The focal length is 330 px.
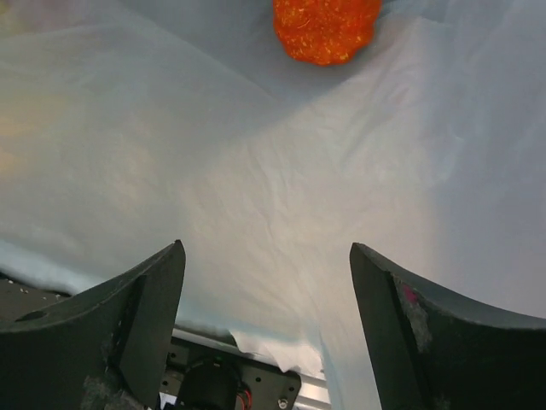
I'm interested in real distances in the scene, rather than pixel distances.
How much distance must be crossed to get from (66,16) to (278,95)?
0.199m

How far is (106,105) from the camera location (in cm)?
31.2

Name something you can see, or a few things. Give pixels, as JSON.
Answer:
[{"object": "film", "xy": [256, 154]}]

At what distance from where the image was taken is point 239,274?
0.333 metres

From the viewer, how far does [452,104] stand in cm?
30.6

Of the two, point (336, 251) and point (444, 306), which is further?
point (336, 251)

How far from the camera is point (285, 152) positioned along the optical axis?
0.297m

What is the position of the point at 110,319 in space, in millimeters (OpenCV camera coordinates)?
(-39, 28, 81)

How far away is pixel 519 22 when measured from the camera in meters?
0.287

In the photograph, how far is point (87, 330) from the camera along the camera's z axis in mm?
71

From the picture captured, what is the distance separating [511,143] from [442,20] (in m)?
0.132

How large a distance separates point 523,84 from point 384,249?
196 mm

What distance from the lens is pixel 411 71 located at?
290 mm

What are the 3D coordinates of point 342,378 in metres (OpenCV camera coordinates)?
(0.082, 0.200, 0.384)

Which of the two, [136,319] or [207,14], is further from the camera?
[207,14]

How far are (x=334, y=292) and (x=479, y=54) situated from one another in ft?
0.840

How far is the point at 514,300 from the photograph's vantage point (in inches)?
14.06
